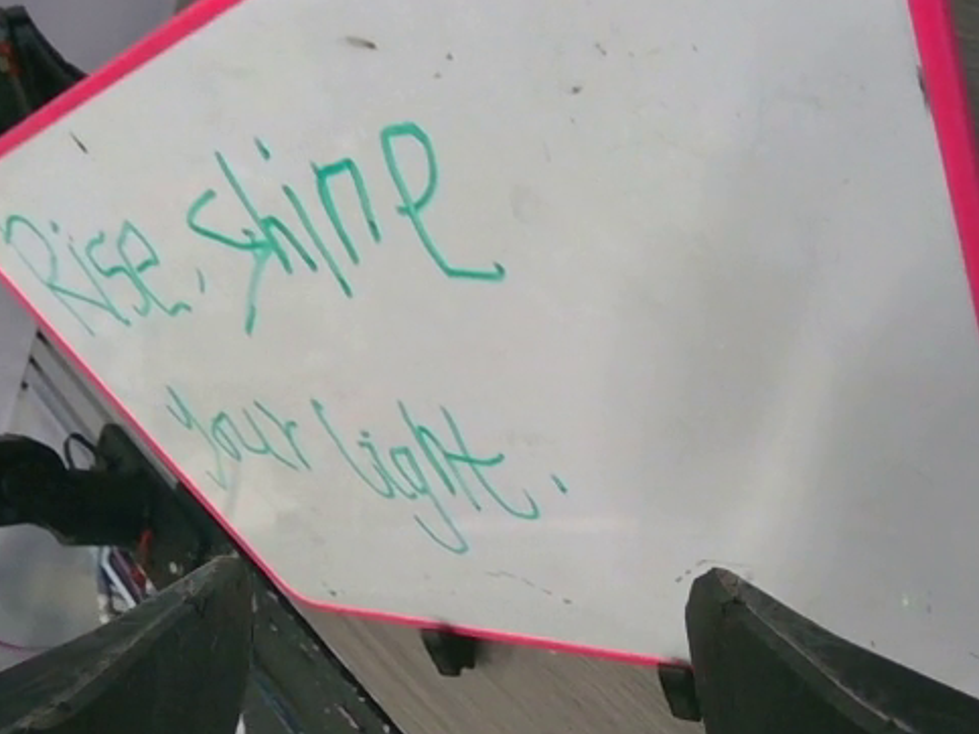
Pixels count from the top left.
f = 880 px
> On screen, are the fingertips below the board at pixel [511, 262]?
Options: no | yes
yes
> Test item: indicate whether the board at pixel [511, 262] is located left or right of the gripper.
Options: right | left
right
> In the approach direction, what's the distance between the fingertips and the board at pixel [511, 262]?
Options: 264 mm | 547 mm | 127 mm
127 mm
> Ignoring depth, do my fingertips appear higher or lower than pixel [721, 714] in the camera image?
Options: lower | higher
higher
